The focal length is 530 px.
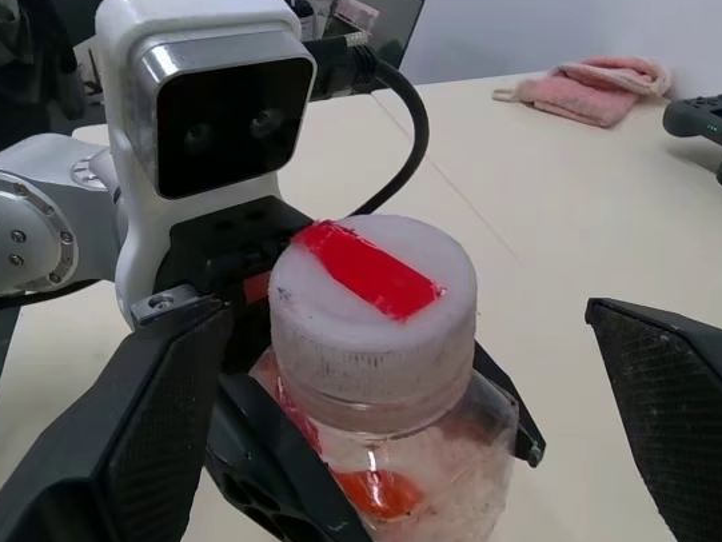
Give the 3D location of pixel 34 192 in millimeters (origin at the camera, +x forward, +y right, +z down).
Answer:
(201, -127, -30)

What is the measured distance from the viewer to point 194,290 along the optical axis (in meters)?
0.15

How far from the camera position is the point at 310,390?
0.10m

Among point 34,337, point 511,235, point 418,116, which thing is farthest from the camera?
point 511,235

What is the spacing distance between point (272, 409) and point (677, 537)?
75 mm

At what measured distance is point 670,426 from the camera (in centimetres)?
7.7

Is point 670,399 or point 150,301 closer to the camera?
point 670,399

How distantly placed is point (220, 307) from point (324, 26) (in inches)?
47.43

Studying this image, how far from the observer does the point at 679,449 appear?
74mm

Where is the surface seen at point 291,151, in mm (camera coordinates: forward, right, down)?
(153, -20, -35)

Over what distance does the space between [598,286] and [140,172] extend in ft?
1.23

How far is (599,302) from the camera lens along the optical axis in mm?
99

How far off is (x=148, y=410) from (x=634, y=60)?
32.87 inches

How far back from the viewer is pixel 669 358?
7.8 cm

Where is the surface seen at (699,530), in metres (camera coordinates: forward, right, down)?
(0.070, 0.045, 0.035)

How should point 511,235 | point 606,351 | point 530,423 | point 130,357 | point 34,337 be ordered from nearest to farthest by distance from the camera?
point 130,357
point 606,351
point 530,423
point 34,337
point 511,235

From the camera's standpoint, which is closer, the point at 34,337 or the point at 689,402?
the point at 689,402

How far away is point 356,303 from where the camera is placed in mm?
98

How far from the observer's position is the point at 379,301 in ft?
0.32

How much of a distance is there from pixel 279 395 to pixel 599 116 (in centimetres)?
66.8

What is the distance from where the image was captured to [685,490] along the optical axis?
73mm

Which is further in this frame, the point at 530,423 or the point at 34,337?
the point at 34,337
